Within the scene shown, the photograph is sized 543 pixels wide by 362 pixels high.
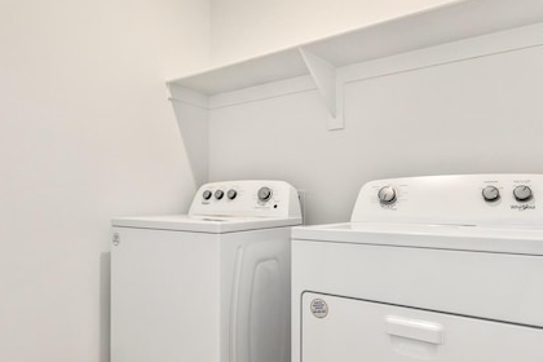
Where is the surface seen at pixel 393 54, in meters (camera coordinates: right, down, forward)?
(0.50, -0.53, 1.68)

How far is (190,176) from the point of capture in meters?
2.12

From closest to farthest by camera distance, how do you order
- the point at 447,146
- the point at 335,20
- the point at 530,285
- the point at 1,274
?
the point at 530,285, the point at 1,274, the point at 447,146, the point at 335,20

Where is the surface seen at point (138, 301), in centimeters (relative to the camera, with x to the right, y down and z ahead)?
(-53, 48, 147)

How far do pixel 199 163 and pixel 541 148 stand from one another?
154cm

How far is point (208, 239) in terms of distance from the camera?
1.29m

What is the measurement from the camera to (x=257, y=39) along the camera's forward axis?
7.00ft

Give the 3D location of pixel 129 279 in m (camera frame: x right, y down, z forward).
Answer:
(-0.57, 0.40, 1.50)

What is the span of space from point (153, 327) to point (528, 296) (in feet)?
3.85

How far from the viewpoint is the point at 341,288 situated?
1091 millimetres

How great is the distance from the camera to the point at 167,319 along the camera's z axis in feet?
4.54

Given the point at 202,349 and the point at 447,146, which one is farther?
the point at 447,146

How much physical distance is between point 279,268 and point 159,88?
1092 mm

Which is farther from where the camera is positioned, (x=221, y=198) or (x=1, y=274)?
(x=221, y=198)

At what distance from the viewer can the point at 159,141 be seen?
192 cm

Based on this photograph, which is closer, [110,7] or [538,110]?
[538,110]

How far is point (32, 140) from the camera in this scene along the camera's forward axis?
139cm

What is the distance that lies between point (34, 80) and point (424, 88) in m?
1.54

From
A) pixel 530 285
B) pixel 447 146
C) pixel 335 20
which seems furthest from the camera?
pixel 335 20

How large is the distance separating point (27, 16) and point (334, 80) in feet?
4.24

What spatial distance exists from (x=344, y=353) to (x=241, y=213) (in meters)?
0.87

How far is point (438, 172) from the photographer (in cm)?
158

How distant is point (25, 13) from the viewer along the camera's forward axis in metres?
1.38
